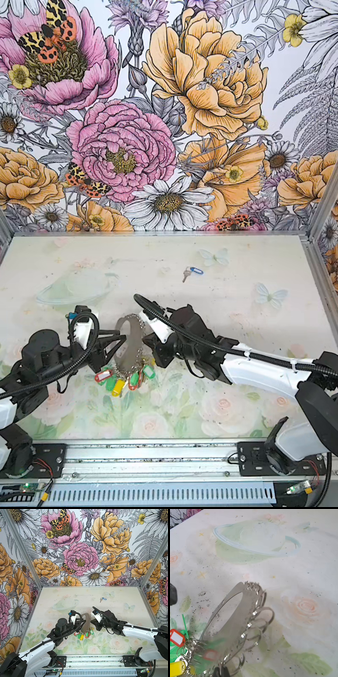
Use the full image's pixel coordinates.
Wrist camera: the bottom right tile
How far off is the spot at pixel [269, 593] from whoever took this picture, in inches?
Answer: That's 10.6 in.
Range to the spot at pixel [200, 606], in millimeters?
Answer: 246 mm or so.
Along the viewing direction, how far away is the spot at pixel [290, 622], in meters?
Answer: Approximately 0.237 m.
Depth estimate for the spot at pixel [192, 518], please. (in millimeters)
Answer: It's roughly 471 mm from the lens.
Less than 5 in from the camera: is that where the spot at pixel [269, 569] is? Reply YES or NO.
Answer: NO.
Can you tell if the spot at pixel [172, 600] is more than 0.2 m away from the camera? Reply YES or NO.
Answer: NO.
